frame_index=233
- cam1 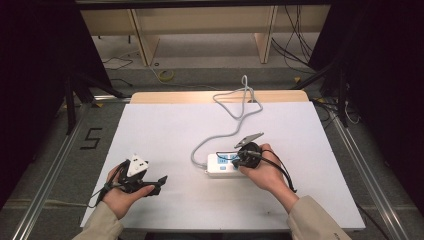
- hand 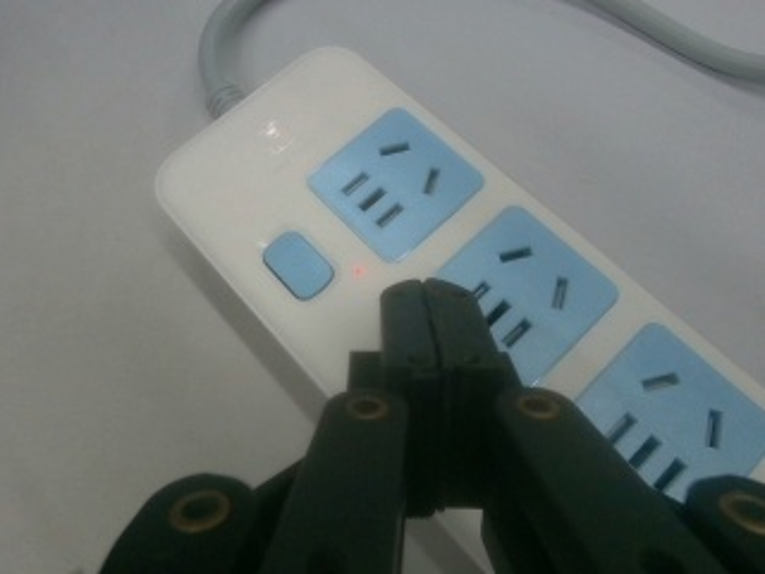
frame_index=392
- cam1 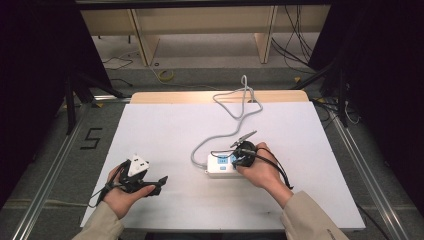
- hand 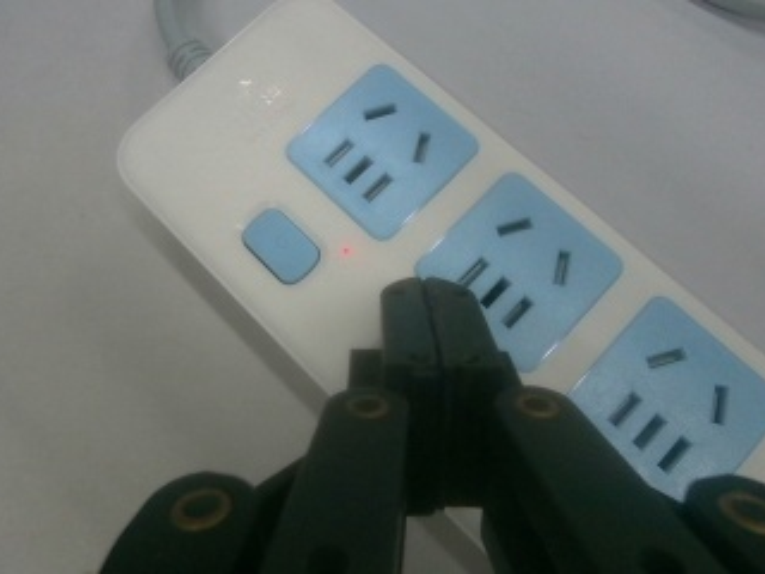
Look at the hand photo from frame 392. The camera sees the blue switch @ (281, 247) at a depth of 4.6 in.
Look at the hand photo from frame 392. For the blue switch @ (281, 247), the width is 0.4 in.
